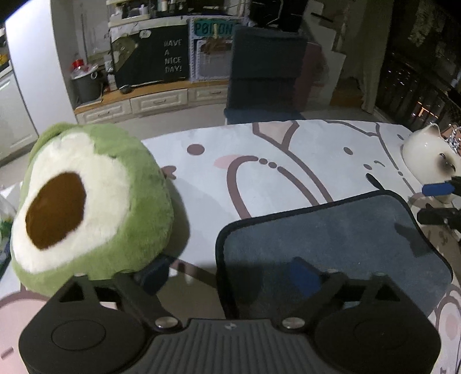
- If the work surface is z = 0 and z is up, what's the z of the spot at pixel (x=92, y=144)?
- 3.7 inches
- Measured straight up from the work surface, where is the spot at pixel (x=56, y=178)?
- 3.5 inches
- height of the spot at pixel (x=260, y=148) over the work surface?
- 0.0 inches
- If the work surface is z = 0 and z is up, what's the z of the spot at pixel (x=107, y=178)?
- 3.5 inches
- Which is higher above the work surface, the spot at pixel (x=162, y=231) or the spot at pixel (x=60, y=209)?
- the spot at pixel (x=60, y=209)
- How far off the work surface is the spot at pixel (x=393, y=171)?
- 0.0 inches
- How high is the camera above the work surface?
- 7.7 inches
